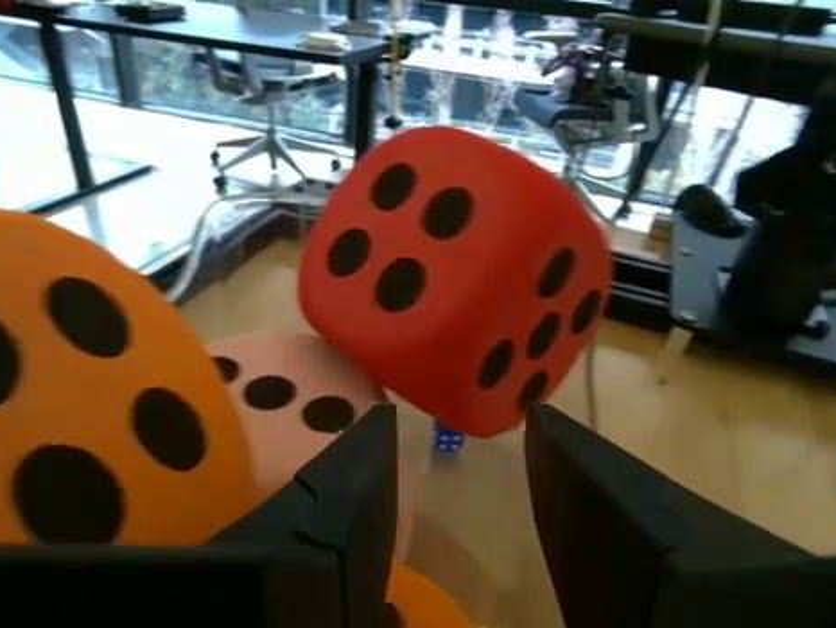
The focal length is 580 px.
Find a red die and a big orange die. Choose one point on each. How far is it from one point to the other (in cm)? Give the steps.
Red die: at (452, 270), depth ≈ 16.5 cm
Big orange die: at (18, 395), depth ≈ 8.7 cm
Offset in the image plane ≈ 7.7 cm
Depth offset = 16.5 - 8.7 = 7.8 cm
Distance = sqrt(offset in the image plane^2 + depth offset^2) = sqrt(7.7^2 + 7.8^2) = 11.0 cm
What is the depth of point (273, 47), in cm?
165.3
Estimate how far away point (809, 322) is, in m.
0.368
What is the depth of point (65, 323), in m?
0.101
